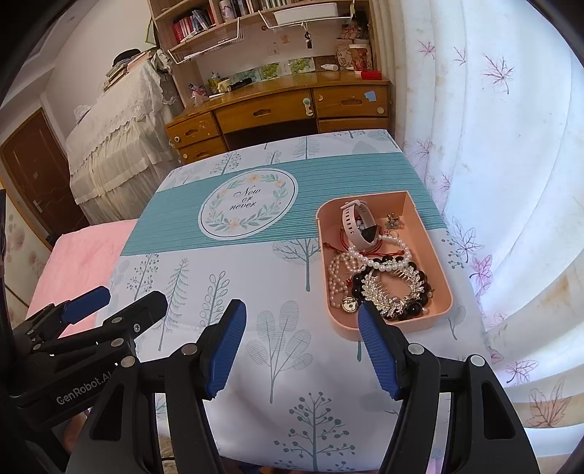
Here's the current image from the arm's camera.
Measured point to point, the pink tray at (426, 262) and the pale pink watch at (352, 226) are 10.4 cm apart.
The vector from the small brooch at (393, 221) to the rhinestone hair comb at (387, 288) has a length of 10.9 cm.
Measured from the camera, the pale pink watch at (352, 226) is 25.0 cm away.
In terms of distance to the camera, between the small brooch at (393, 221) and the point at (269, 173) the larger belongs to the point at (269, 173).
Along the camera's viewing axis, the pink tray at (426, 262) is 24.4 cm out.
Measured from the camera, the rhinestone hair comb at (387, 288) is 24.8 cm away.
The point at (322, 218) lies at roughly 29.5 cm from the camera.
The estimated distance from the point at (269, 173) to the point at (199, 97) is 110.9 cm.
